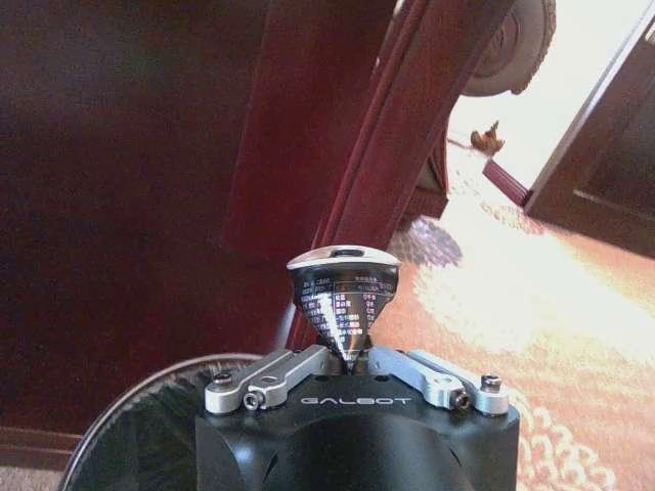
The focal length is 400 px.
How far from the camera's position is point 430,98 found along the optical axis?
31.7 cm

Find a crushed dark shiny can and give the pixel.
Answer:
(344, 291)

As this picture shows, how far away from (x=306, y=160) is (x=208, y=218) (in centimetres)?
21.9

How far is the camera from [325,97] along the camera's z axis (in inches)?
26.23

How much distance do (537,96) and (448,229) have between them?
3.495 ft

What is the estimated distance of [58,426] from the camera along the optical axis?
0.437m

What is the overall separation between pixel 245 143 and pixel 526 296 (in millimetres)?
906

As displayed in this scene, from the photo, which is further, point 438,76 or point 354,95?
point 354,95

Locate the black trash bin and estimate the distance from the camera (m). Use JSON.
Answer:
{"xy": [123, 429], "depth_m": 0.292}

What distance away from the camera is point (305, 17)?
1.989 ft

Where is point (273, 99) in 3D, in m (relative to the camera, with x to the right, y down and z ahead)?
(-0.082, -0.247, 0.664)

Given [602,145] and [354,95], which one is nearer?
[354,95]

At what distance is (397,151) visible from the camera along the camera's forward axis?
343 mm

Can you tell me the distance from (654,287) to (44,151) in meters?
1.998

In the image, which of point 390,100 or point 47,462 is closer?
point 390,100

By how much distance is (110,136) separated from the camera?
67.8 cm

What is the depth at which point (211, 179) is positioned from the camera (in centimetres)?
72.7

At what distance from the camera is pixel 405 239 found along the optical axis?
1208 millimetres

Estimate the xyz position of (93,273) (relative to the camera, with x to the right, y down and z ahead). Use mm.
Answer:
(-371, 42, 642)
